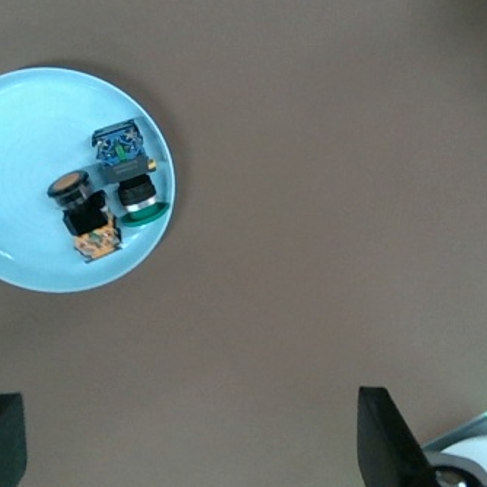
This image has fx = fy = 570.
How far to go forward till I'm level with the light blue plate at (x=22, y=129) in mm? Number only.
280
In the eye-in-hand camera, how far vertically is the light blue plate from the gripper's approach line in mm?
83 up
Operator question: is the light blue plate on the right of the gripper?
no
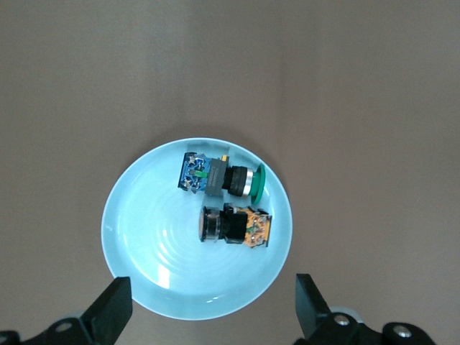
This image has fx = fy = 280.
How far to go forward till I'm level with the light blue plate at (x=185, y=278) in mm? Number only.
125
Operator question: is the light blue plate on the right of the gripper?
no
